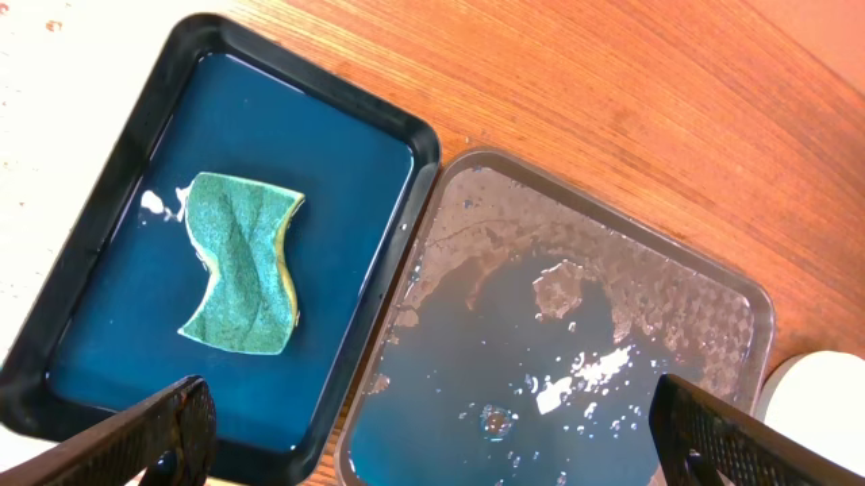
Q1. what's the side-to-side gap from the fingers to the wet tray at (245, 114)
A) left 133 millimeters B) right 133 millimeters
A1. A)

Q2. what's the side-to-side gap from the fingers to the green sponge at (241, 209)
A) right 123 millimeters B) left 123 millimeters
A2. B)

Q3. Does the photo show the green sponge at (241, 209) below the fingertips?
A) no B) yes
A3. A)

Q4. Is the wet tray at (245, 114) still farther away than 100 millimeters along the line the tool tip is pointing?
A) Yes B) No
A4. A)

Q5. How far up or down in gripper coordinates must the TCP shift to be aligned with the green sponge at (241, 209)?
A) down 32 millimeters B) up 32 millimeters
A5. A)

